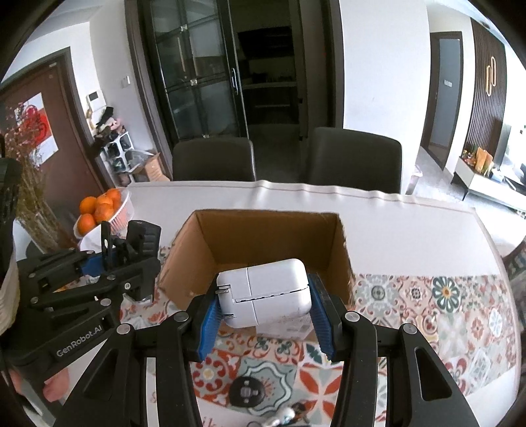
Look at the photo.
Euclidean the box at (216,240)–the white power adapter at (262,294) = 11.4 inches
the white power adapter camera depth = 3.3 inches
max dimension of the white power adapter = 1.6 inches
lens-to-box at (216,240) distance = 14.2 inches
